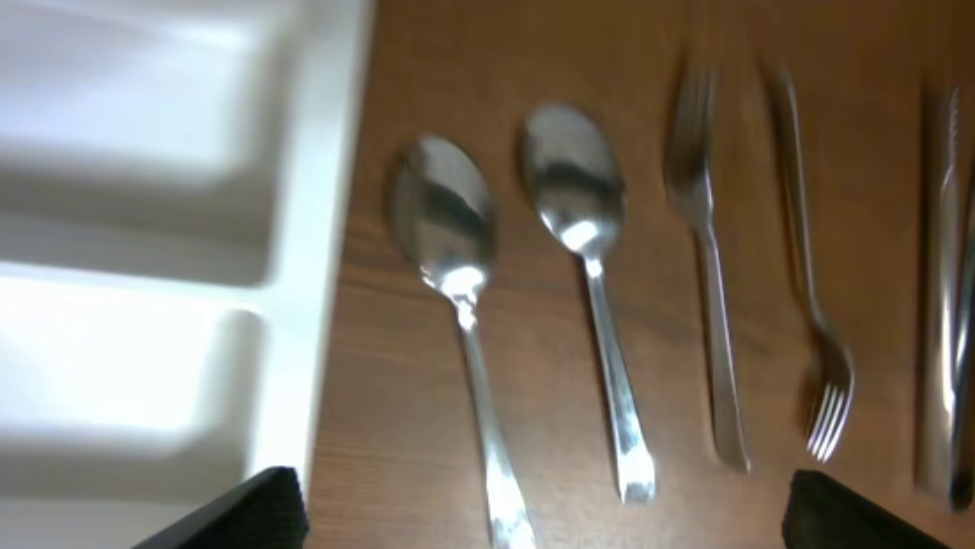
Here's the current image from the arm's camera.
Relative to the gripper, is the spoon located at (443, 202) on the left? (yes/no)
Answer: yes
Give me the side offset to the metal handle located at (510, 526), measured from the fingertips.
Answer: 0.013 m left
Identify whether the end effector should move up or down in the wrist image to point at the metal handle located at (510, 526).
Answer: down
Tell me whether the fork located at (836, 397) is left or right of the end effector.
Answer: right
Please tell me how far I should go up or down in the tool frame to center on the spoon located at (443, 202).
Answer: 0.004 m up
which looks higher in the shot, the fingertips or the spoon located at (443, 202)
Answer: the spoon located at (443, 202)
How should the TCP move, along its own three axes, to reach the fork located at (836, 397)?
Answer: 0.154 m right / 0.105 m down / 0.176 m forward
